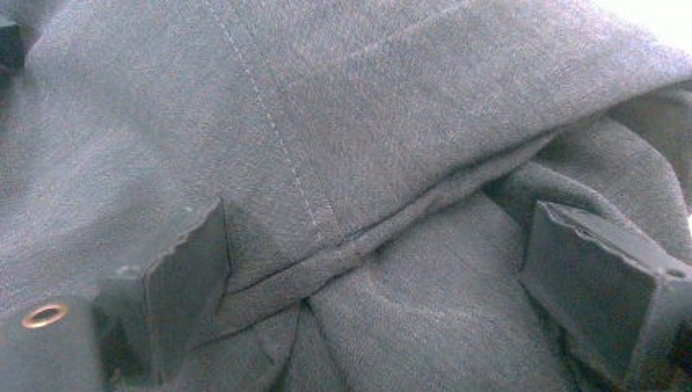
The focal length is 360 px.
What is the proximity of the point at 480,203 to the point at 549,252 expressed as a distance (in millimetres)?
20

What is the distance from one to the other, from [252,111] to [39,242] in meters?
0.070

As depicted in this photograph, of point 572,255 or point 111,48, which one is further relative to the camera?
point 111,48

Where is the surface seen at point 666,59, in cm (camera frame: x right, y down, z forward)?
(7.4, -3.2, 8.2)

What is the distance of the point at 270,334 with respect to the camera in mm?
87

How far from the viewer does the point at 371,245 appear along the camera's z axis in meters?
0.084

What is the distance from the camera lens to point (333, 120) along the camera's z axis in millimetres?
88

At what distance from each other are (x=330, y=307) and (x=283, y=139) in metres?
0.043

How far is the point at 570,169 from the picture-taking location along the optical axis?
88 millimetres

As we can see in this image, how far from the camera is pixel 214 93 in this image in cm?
9.7

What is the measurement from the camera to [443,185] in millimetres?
87

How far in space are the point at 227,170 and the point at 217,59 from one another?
3.2 cm

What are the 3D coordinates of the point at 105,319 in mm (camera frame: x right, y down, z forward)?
(-40, 21, 59)

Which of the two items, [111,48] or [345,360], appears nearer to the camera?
[345,360]

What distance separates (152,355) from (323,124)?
60 millimetres

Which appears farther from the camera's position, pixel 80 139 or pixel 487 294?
pixel 80 139

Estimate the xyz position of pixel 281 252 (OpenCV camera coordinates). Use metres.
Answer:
(-0.015, 0.014, 0.086)

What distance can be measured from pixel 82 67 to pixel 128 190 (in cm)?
5.1

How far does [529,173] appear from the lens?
3.39 inches

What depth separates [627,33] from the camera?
3.26 inches

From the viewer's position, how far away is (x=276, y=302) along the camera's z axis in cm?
8.7
